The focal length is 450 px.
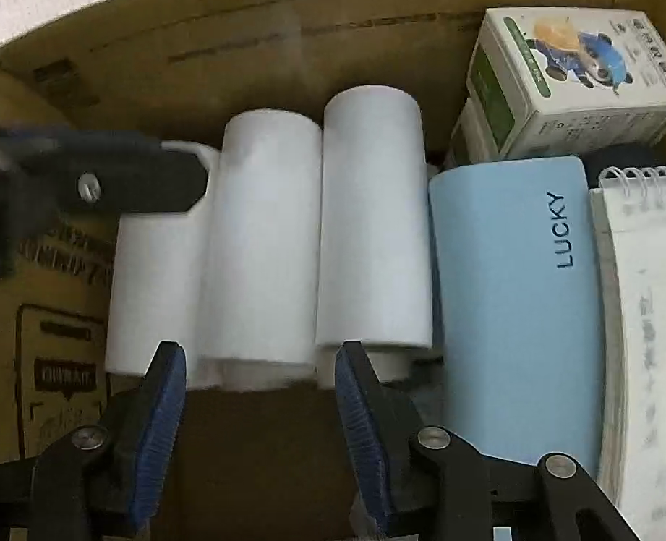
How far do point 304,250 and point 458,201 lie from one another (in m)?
0.062

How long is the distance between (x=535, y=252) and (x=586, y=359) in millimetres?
36

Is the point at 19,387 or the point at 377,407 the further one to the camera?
the point at 19,387

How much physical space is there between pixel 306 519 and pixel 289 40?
247mm

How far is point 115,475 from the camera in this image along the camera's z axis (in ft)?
0.221

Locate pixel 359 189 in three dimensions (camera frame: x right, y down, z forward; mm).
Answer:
(10, -29, 165)

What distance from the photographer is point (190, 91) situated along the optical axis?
18.9cm

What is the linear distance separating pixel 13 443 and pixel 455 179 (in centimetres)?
19.0

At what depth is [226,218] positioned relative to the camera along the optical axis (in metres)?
0.169

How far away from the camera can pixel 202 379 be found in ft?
0.533

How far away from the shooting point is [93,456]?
0.067 meters

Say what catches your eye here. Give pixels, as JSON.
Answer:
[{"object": "cartoon dog", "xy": [598, 61]}]

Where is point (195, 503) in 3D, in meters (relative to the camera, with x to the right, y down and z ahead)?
(-0.075, 0.141, 0.234)

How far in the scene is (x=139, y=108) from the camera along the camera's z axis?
0.193m

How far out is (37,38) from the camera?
14.2 centimetres

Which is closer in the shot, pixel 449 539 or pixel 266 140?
pixel 449 539

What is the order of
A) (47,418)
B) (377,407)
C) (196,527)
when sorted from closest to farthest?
(377,407)
(47,418)
(196,527)

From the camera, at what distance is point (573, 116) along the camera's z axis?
0.411ft
